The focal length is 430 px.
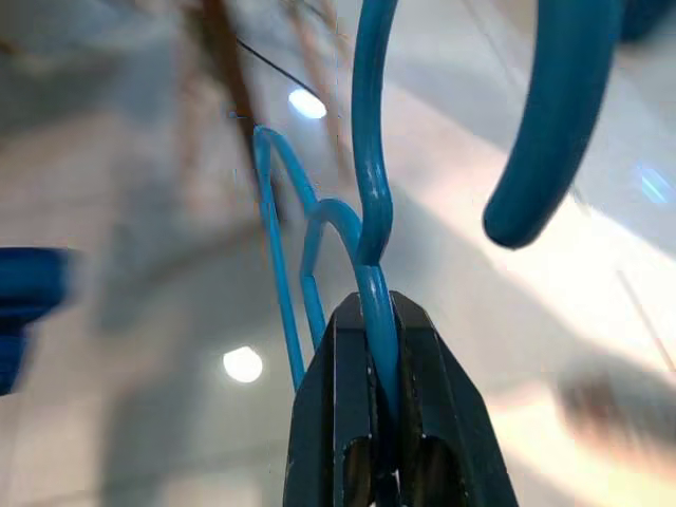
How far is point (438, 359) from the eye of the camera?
0.073 meters

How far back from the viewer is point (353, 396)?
6.8cm

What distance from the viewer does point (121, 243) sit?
36.52 inches

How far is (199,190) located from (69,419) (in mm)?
527

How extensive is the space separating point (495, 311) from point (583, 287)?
0.191 meters

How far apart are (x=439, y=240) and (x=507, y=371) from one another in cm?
28.5

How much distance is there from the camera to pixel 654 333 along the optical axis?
32.26 inches

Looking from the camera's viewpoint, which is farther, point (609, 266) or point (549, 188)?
point (609, 266)

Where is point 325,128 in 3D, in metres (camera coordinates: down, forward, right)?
(-0.298, 1.059, -0.027)

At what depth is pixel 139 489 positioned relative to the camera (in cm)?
79.6

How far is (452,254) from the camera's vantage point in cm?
88.5

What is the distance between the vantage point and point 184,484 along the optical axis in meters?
0.797

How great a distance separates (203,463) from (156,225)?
49.7cm

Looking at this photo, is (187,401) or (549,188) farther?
(187,401)

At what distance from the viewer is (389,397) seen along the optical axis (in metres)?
0.072

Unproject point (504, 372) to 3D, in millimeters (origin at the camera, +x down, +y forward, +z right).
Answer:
(228, 789, 309)
